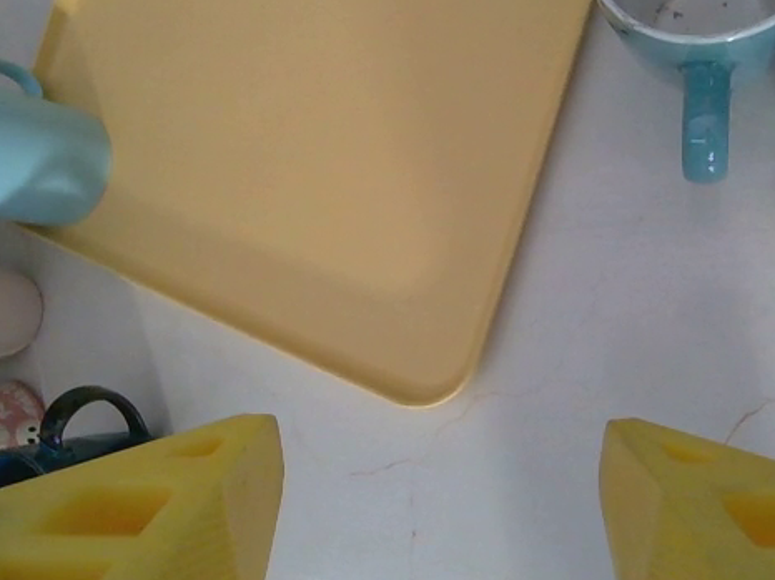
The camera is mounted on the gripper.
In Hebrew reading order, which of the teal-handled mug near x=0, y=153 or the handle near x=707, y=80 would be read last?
The teal-handled mug
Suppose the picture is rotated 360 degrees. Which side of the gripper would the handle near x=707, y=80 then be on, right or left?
Right
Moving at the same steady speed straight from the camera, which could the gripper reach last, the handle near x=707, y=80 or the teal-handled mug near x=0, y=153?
The teal-handled mug
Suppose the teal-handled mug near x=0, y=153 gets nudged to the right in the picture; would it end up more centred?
Yes
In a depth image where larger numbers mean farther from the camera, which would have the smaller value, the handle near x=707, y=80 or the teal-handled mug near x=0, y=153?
The handle
